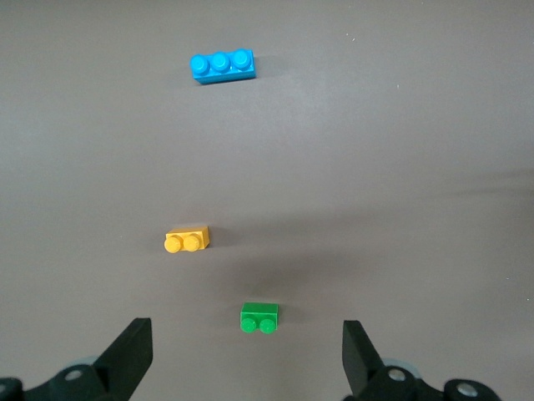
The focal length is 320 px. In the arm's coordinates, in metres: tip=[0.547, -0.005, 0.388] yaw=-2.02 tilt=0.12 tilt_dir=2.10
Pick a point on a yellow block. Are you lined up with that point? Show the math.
Yellow block: at (187, 241)
Going straight down, the gripper lands at: (278, 197)
Offset right in the image ≈ -0.146 m
Offset up in the image ≈ -0.061 m
Image right, in the arm's axes = (cos(yaw), sin(yaw)) = (cos(-2.02), sin(-2.02)) = (-0.434, -0.901)
Image up, in the arm's axes = (-sin(yaw), cos(yaw)) = (0.901, -0.434)
Move = offset right × image right + offset up × image up = -0.146 × (-0.434, -0.901) + (-0.061) × (0.901, -0.434) = (0.008, 0.158) m
Goal = tip + move = (0.547, -0.005) + (0.008, 0.158) = (0.555, 0.153) m
Distance to move = √(0.008² + 0.158²) = 0.158 m
Lined up (within 0.02 m)? 0.158 ≥ 0.02, so no
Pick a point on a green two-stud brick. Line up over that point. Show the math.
Green two-stud brick: at (259, 317)
Going straight down, the gripper lands at: (278, 197)
Offset right in the image ≈ -0.033 m
Offset up in the image ≈ -0.198 m
Image right, in the arm's axes = (cos(yaw), sin(yaw)) = (cos(-2.02), sin(-2.02)) = (-0.434, -0.901)
Image up, in the arm's axes = (-sin(yaw), cos(yaw)) = (0.901, -0.434)
Move = offset right × image right + offset up × image up = -0.033 × (-0.434, -0.901) + (-0.198) × (0.901, -0.434) = (-0.164, 0.116) m
Goal = tip + move = (0.547, -0.005) + (-0.164, 0.116) = (0.383, 0.111) m
Distance to move = √((-0.164)² + 0.116²) = 0.201 m
Lined up before the move (within 0.02 m)? 0.201 ≥ 0.02, so no
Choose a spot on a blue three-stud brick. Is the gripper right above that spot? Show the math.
Blue three-stud brick: at (222, 65)
Going straight down, the gripper lands at: (278, 197)
Offset right in the image ≈ -0.078 m
Offset up in the image ≈ 0.206 m
Image right, in the arm's axes = (cos(yaw), sin(yaw)) = (cos(-2.02), sin(-2.02)) = (-0.434, -0.901)
Image up, in the arm's axes = (-sin(yaw), cos(yaw)) = (0.901, -0.434)
Move = offset right × image right + offset up × image up = -0.078 × (-0.434, -0.901) + 0.206 × (0.901, -0.434) = (0.219, -0.019) m
Goal = tip + move = (0.547, -0.005) + (0.219, -0.019) = (0.766, -0.024) m
Distance to move = √(0.219² + (-0.019)²) = 0.220 m
Lined up (within 0.02 m)? 0.220 ≥ 0.02, so no
